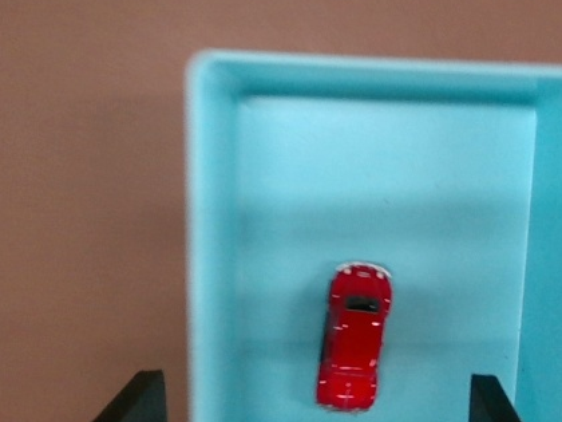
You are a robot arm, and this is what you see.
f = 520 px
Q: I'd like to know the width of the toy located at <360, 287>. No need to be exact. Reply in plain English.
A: A grasp on the toy located at <360, 287> requires a jaw opening of about 0.04 m.
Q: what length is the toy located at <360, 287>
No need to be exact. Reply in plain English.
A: In real life, the toy located at <360, 287> is about 0.11 m long.
